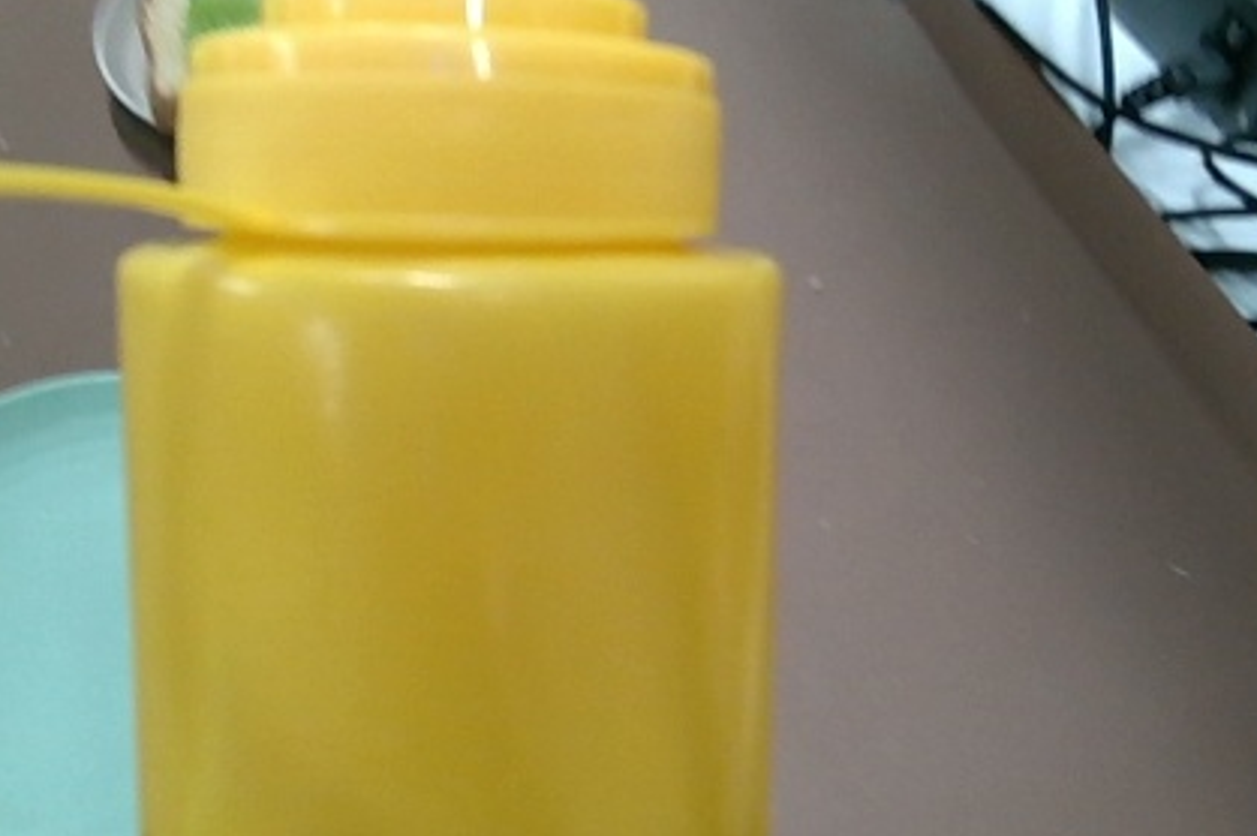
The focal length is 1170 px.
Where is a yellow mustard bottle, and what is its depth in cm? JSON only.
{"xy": [449, 419], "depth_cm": 7.3}
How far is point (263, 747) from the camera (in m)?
0.08
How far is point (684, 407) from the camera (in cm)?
7.8
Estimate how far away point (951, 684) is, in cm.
38.7
